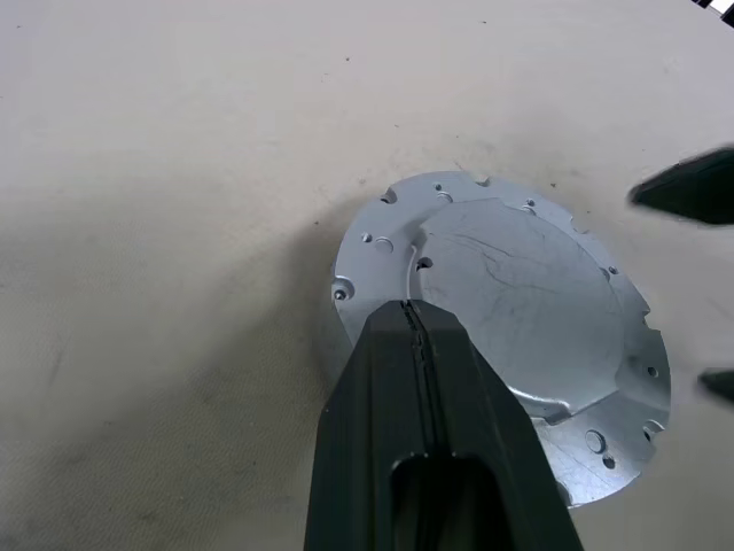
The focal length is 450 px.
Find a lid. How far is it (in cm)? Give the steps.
Position in the image: (523, 316)
Endpoints: (364, 207), (664, 429)
Apparent size = √((664 - 364)² + (429 - 207)²) = 373 px
Physical size ≈ 9.2 cm
Depth = focal length × physical size / apparent size = 450 × 9.2 / 373 = 11.1 cm
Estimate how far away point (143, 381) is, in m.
0.107
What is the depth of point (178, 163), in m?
0.143
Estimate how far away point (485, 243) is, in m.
0.120
